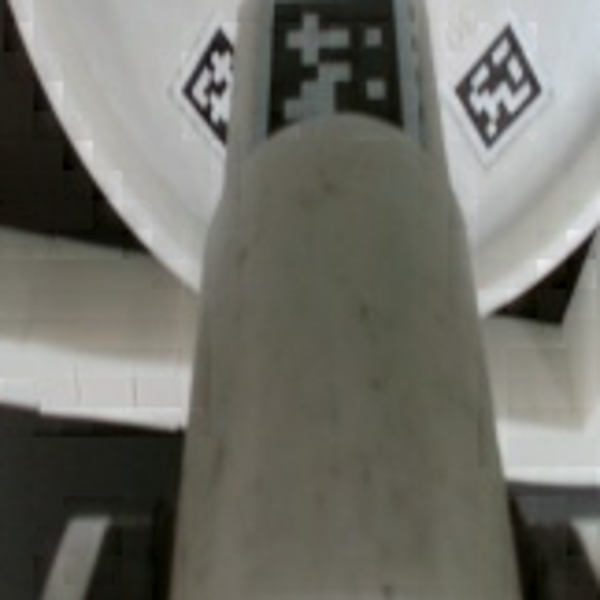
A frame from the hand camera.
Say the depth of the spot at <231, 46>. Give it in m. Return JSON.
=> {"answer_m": 0.185}
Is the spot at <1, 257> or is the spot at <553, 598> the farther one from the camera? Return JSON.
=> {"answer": "spot at <1, 257>"}
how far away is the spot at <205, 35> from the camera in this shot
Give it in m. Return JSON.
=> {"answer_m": 0.184}
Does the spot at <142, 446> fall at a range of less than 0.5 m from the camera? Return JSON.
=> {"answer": true}
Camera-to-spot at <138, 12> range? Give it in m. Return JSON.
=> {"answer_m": 0.181}
